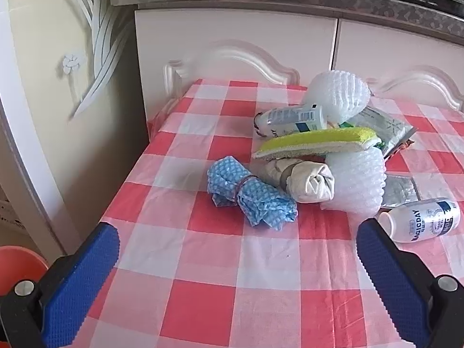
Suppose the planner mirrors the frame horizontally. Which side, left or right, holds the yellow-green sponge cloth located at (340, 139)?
left
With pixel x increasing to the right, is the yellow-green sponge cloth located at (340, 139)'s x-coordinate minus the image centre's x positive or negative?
positive
